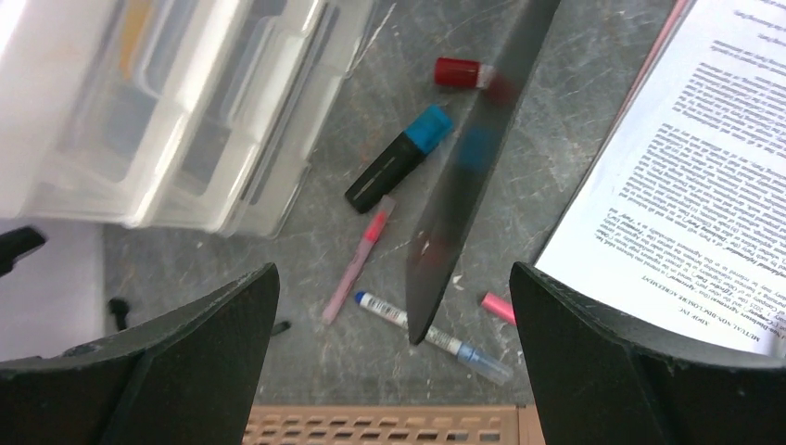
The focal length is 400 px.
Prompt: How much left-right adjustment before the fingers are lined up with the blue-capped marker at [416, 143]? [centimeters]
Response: Right 1.7 centimeters

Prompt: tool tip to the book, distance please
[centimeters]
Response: 22.7 centimeters

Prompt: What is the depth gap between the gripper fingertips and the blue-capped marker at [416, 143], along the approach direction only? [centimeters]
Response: 17.0 centimeters

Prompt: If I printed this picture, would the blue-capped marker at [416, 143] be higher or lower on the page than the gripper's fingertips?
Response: Higher

